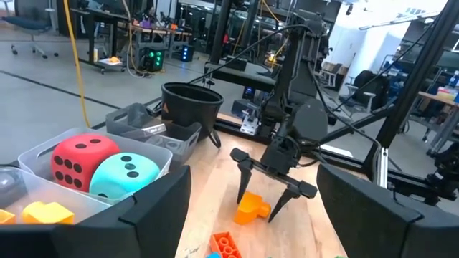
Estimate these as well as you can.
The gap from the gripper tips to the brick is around 34.8 centimeters.
